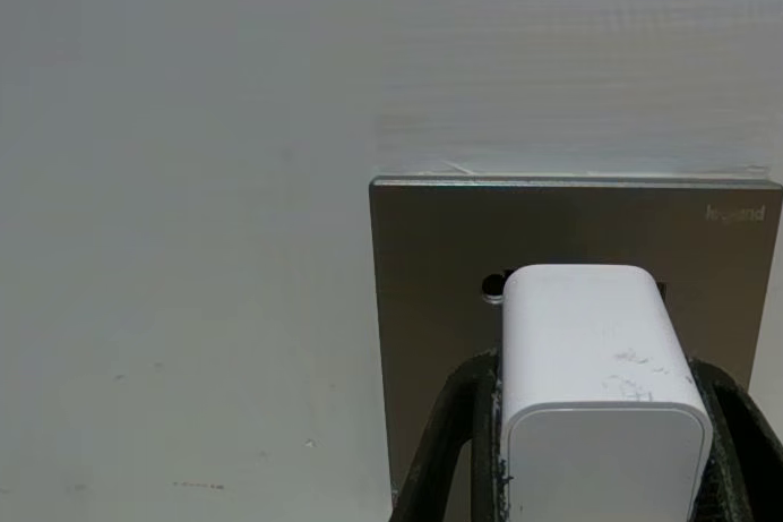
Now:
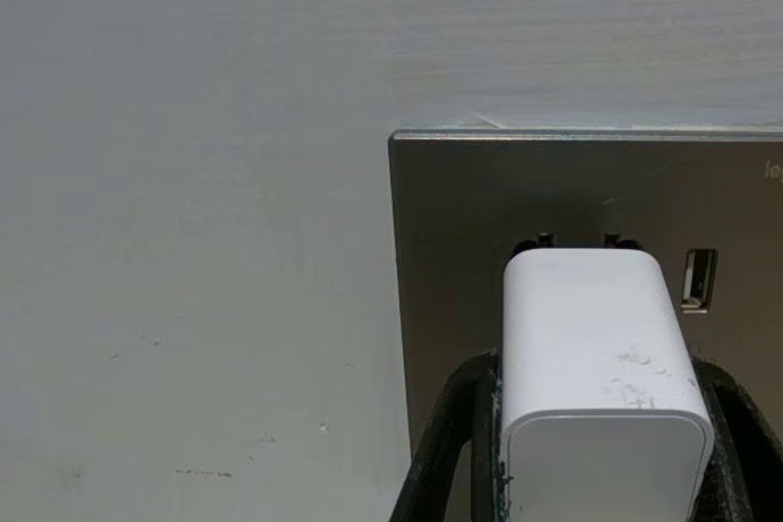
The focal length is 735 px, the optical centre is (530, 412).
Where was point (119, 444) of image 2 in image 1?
[119, 458]
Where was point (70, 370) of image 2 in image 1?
[76, 390]
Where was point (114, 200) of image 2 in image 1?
[122, 236]
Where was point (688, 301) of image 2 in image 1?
hidden
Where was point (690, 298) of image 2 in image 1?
hidden
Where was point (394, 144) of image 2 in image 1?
[374, 189]
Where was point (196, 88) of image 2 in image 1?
[198, 138]
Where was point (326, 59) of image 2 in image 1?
[315, 114]
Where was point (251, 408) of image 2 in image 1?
[243, 425]
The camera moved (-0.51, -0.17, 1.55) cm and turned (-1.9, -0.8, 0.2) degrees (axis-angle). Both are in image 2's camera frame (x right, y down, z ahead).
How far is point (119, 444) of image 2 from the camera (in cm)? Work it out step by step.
Match in image 1: (119, 458)
Lens distortion: small
Without the rotation = (119, 458) rotated by (1.9, 0.8, -0.2) degrees = (133, 435)
Disparity in x = 133 − 119 = 14 px
Pixels from centre = 133 − 530 = -397 px
Depth = (focal length × move right − pixels from centre × move ahead) ÷ disparity = (735 × (-0.51) − (-397) × 1.55) ÷ 14 = (-374.85 − (-615.35)) ÷ 14 = 240.5 ÷ 14 = 17.2 cm
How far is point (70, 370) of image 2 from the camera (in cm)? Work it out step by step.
Match in image 1: (76, 390)
Lens distortion: small
Without the rotation = (76, 390) rotated by (1.9, 0.8, -0.2) degrees = (89, 367)
Disparity in x = 89 − 70 = 19 px
Pixels from centre = 89 − 530 = -441 px
Depth = (focal length × move right − pixels from centre × move ahead) ÷ disparity = (735 × (-0.51) − (-441) × 1.55) ÷ 19 = (-374.85 − (-683.55)) ÷ 19 = 308.7 ÷ 19 = 16.2 cm
